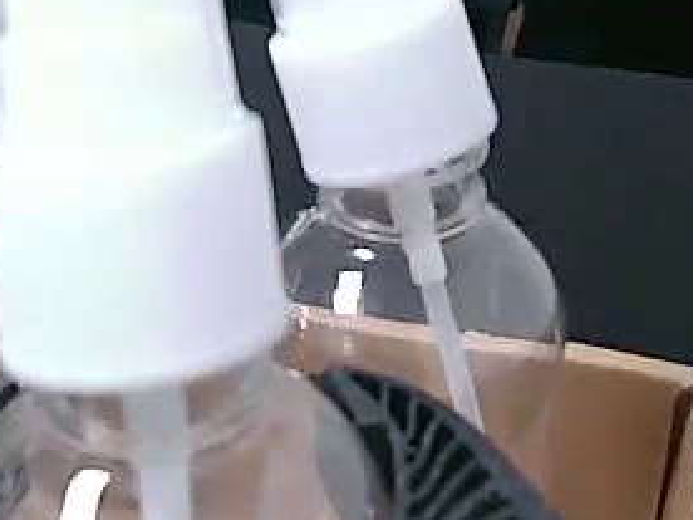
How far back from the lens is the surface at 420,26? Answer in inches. roughly 4.6 inches
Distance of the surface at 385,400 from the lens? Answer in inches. roughly 4.5 inches
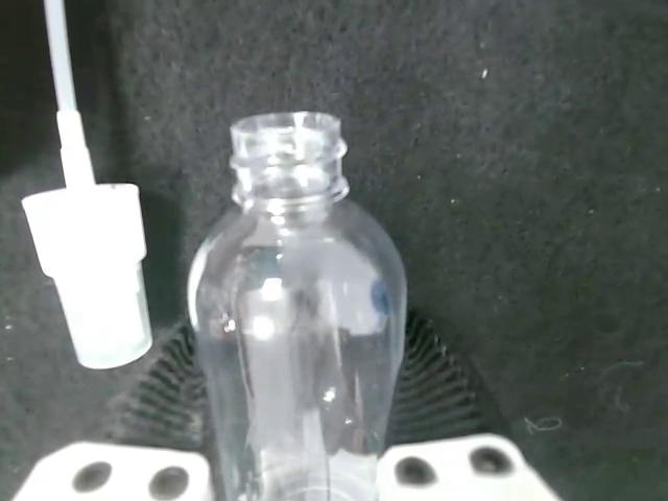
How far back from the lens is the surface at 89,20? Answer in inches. roughly 4.2 inches
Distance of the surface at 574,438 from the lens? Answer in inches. roughly 5.6 inches
